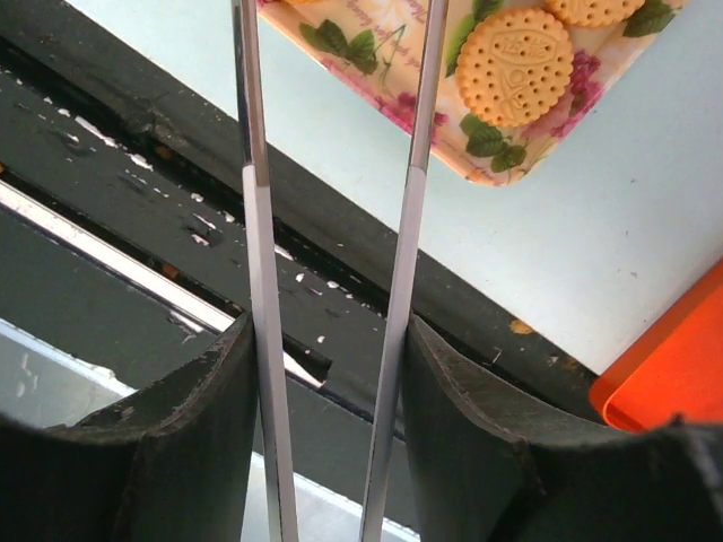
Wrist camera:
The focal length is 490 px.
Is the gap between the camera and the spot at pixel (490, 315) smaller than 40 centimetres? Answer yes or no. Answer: Yes
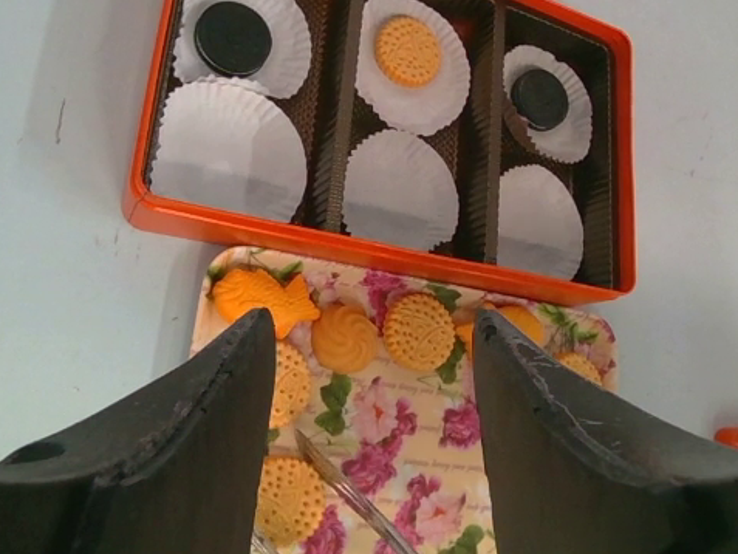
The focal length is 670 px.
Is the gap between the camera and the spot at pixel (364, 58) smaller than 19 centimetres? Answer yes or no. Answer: No
